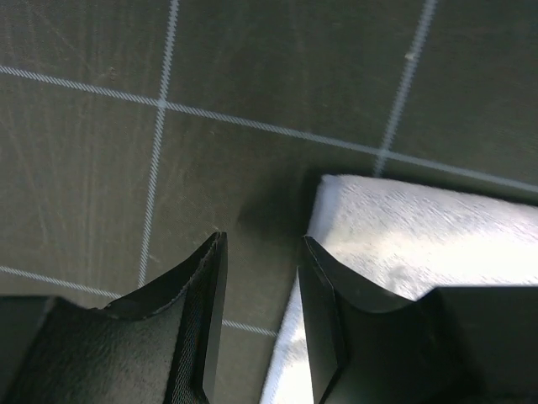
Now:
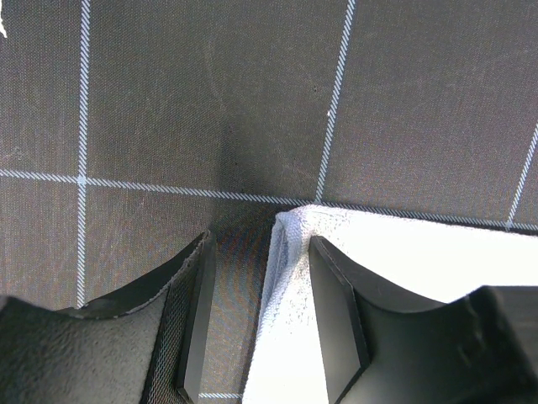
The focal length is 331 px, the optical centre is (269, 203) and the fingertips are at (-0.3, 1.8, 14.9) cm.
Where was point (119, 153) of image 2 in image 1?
[197, 81]
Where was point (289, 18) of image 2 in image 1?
out of view
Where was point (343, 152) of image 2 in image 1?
[418, 101]
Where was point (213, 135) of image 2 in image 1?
[288, 70]
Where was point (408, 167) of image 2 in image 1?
[492, 124]
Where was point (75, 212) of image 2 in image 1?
[152, 134]
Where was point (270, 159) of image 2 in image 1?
[340, 99]
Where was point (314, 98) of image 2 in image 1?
[396, 38]
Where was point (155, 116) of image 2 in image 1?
[234, 46]
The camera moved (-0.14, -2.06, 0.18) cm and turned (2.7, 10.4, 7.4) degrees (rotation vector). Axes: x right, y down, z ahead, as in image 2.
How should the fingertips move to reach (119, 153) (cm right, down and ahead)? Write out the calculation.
Same point in image 1: (197, 81)
Lens distortion: small
Corrected for the turn = (197, 81) rotated by (-2.7, -10.4, -7.4) degrees = (117, 106)
Disparity in y = 106 - 153 = -47 px
Pixels from centre = 106 - 203 = -97 px
Depth = (focal length * move down - pixels from centre * move ahead) / disparity = (331 * (-2.06) - (-97) * 0.18) / (-47) = (-681.86 - (-17.46)) / (-47) = -664.4 / (-47) = 14.1 cm
Right of the camera = (x - centre x) * depth / focal length = (119 - 269) * 14.1 / 331 = -6.4 cm
Down from the camera = (y - centre y) * depth / focal length = (153 - 203) * 14.1 / 331 = -2.1 cm
From the fingertips = (right, down, depth) - fingertips = (-6.4, -2.1, 14.1) - (-0.3, 1.8, 14.9) = (-6.1, -3.9, -0.8) cm
Is that point where the fingertips would close? no
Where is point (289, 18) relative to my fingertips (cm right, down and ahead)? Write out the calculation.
Same point in image 1: out of view, so can't triangulate
Depth by eye: about 13.5 cm
Right of the camera = (x - centre x) * depth / focal length = (289 - 269) * 13.5 / 331 = 0.8 cm
Down from the camera = (y - centre y) * depth / focal length = (18 - 203) * 13.5 / 331 = -7.5 cm
From the fingertips = (right, down, depth) - fingertips = (0.8, -7.5, 13.5) - (-0.3, 1.8, 14.9) = (1.1, -9.3, -1.4) cm
Is that point where the fingertips would close? no
